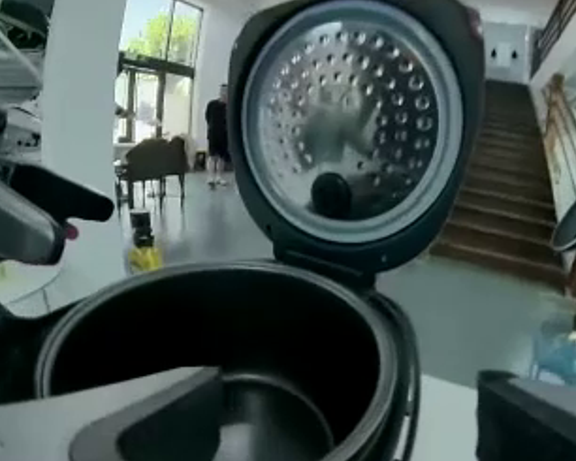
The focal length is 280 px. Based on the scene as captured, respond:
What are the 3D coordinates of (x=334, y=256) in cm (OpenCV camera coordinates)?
(4.7, 2.7, 28.9)

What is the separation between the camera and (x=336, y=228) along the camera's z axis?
11.35 inches

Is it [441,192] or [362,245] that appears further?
[362,245]

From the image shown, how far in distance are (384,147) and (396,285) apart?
5.691ft

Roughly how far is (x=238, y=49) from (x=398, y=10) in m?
0.17

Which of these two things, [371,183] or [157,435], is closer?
[157,435]

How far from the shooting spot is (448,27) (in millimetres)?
163

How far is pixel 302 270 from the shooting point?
286mm

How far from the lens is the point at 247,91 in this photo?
301mm

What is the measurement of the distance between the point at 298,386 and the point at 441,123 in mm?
298

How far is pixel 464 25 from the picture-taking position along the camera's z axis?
15.5 centimetres

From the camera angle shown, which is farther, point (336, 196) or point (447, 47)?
point (336, 196)

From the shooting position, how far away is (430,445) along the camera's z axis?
0.26 m

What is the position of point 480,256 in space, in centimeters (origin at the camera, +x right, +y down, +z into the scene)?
(159.9, 22.5, 201.7)

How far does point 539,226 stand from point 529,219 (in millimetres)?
121

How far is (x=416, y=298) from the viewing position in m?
1.64

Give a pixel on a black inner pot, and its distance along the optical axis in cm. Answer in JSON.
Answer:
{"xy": [238, 407], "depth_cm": 21.7}

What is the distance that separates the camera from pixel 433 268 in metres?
2.01
